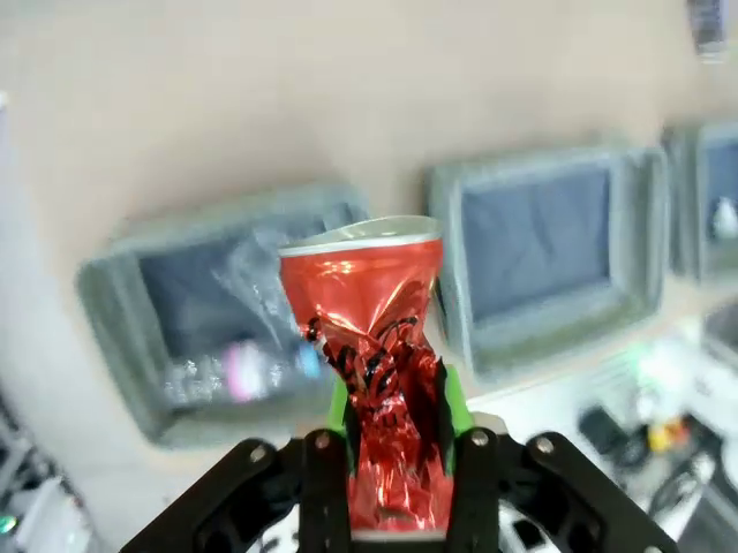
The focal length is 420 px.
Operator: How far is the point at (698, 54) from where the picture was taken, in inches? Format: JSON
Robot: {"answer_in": 16.3}
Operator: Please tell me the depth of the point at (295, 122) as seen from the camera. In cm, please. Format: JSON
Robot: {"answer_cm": 38.2}
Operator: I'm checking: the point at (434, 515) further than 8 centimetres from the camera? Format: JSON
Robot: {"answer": true}
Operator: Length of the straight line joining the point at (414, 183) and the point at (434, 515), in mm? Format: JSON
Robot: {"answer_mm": 349}
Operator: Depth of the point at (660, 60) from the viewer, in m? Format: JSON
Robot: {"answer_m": 0.410}
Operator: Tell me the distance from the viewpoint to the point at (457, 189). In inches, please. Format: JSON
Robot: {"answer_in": 13.5}
